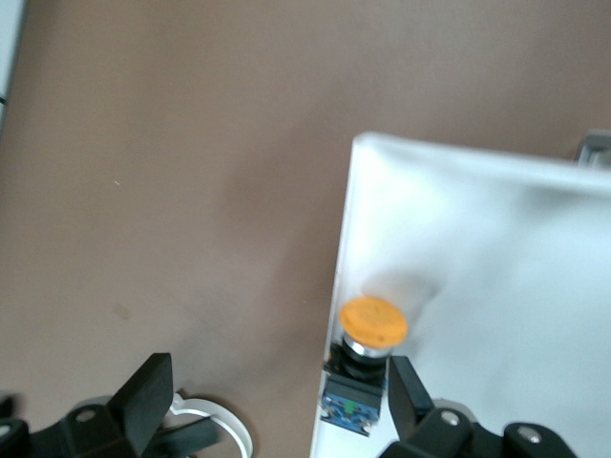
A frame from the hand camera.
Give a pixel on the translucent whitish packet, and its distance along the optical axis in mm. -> Not found
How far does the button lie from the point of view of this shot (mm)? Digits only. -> 185
